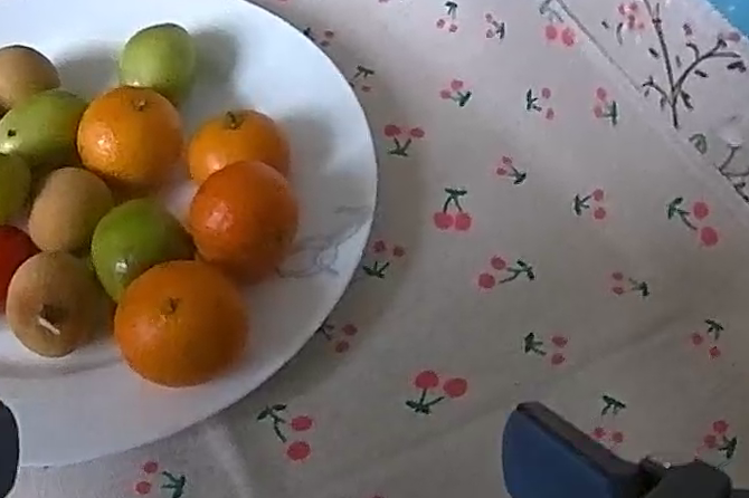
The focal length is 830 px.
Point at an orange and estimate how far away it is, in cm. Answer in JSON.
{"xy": [180, 315], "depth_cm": 20.4}
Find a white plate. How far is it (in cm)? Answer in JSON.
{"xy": [81, 405], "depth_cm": 21.9}
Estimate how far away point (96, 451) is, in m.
0.21
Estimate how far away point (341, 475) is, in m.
0.21
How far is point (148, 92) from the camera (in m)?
0.26
